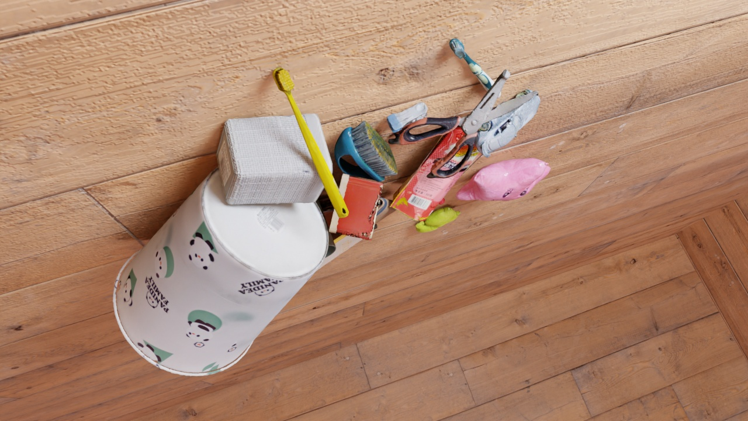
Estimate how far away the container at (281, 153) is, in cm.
65.4
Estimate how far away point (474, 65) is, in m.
0.69
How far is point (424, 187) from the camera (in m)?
0.86
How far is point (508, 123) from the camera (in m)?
0.80
